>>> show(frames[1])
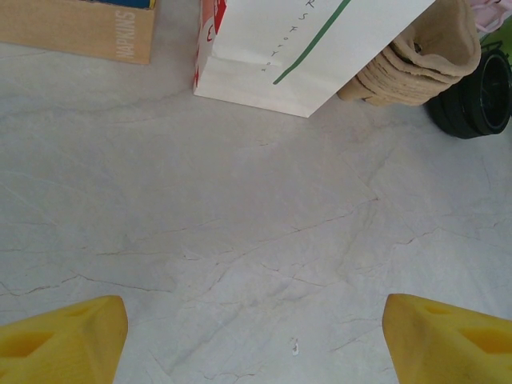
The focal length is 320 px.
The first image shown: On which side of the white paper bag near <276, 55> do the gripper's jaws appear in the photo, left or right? Left
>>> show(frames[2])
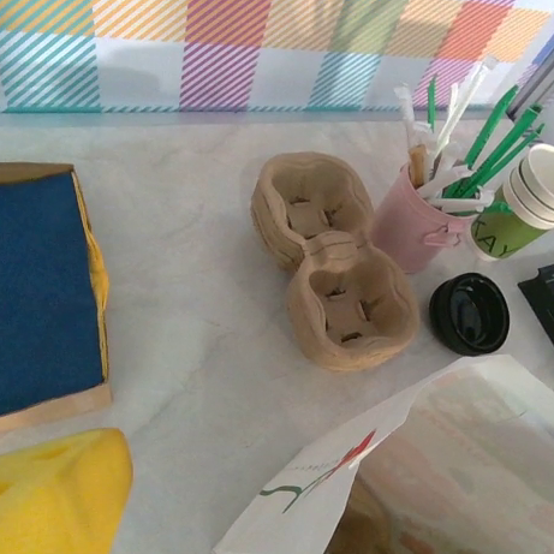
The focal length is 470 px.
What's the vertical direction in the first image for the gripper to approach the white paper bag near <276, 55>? Up
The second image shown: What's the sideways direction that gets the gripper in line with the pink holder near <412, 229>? Right
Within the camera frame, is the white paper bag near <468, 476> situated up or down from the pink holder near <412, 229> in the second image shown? Down
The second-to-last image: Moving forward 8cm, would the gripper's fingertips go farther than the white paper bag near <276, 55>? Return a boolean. False
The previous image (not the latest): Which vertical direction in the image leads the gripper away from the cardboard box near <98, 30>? Down
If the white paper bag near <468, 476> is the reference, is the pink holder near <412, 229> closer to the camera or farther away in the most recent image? Farther
